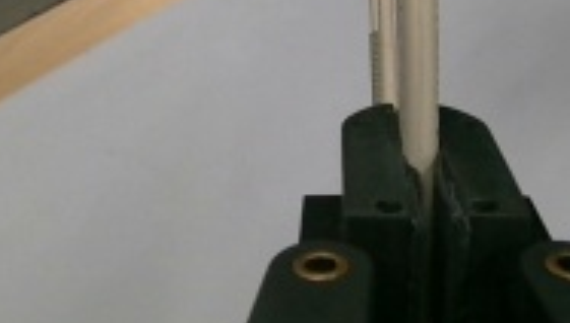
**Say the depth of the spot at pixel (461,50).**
47.6 cm

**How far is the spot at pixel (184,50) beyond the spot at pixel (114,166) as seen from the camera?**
7.1 cm

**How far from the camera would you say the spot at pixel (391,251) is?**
7.9 cm

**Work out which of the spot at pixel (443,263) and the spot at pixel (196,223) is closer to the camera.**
the spot at pixel (443,263)

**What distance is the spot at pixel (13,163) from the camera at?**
42.8 cm

